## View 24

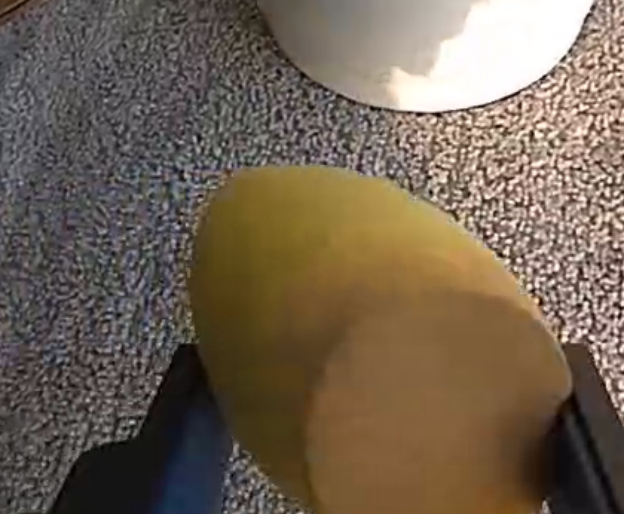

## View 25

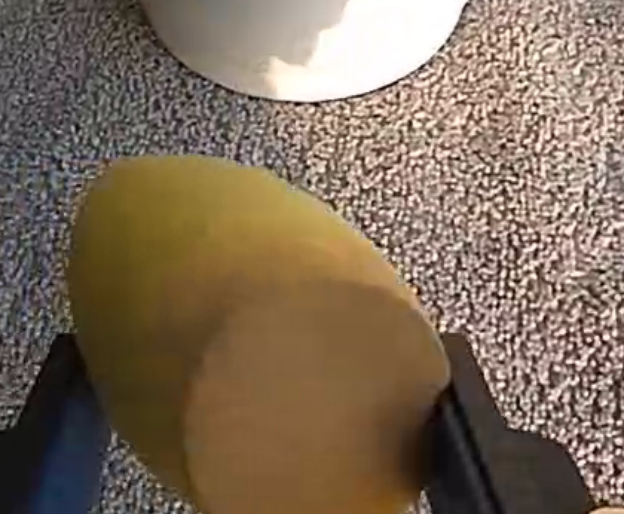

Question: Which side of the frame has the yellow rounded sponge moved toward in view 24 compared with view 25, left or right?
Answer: right

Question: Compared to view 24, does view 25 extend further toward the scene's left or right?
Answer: right

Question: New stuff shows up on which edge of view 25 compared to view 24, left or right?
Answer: right

